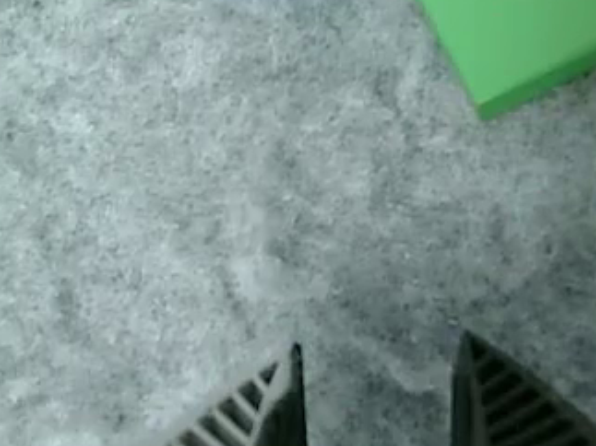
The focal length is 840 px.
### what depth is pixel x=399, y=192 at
The camera is 15.1 centimetres from pixel x=399, y=192.

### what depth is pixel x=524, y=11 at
The camera is 14.3 centimetres from pixel x=524, y=11.

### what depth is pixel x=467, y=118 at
The camera is 15.0 centimetres from pixel x=467, y=118.

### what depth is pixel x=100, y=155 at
The camera is 17.1 centimetres from pixel x=100, y=155.

